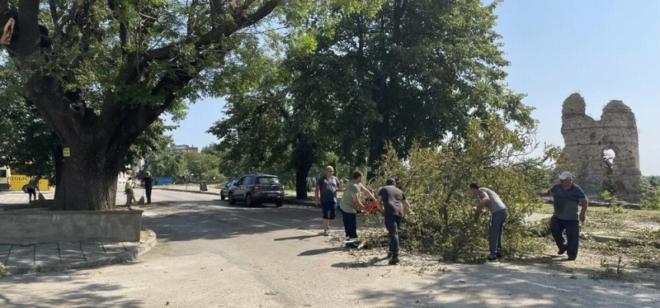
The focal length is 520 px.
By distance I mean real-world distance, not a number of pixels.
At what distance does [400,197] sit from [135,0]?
7852mm

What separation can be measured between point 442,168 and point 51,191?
151 ft

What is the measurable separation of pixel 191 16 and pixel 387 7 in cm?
1114

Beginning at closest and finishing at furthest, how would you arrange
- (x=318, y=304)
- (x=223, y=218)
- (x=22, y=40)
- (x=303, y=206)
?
(x=318, y=304) < (x=22, y=40) < (x=223, y=218) < (x=303, y=206)

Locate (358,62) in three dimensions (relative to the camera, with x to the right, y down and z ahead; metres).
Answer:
(1.17, -3.75, 21.30)

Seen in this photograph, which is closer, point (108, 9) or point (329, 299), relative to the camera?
point (329, 299)

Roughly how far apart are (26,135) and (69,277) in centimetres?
1807

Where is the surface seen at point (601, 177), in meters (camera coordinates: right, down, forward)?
(15.52, 1.37, 29.78)

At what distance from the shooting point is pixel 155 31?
543 inches

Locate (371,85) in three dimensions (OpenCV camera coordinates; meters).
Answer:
(1.63, -2.68, 20.39)

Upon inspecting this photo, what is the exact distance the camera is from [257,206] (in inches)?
1046

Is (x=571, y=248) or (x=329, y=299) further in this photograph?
(x=571, y=248)

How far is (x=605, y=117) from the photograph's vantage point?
29938mm

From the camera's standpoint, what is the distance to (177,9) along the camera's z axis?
1366 centimetres

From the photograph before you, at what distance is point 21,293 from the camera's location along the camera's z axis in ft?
23.5

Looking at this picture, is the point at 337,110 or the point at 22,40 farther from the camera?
the point at 337,110

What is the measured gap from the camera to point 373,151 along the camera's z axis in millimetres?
22922

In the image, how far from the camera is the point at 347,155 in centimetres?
2275

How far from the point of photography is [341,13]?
70.2ft

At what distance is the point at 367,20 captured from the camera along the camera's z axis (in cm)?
2284

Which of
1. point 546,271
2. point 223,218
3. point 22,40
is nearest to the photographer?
point 546,271

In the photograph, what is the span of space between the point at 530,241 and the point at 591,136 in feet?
74.3

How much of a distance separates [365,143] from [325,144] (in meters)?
8.28
